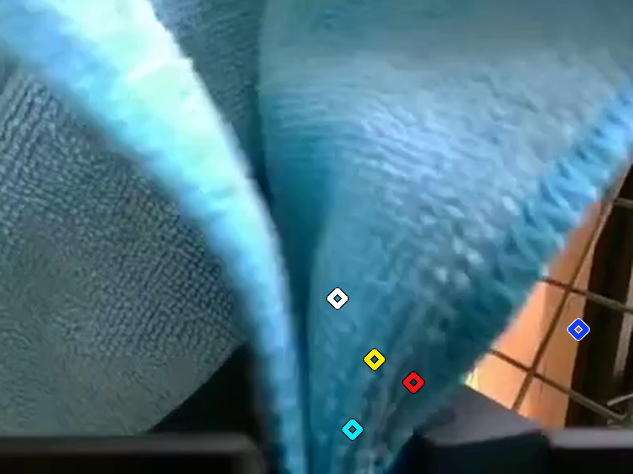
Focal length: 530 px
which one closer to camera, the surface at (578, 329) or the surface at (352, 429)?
The surface at (352, 429)
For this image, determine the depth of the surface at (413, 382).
7.1 cm
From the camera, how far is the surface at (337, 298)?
7.4 cm
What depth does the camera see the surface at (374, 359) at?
6.8 cm
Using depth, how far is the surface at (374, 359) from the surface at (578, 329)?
23.0 cm
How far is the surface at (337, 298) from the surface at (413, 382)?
1.5 cm
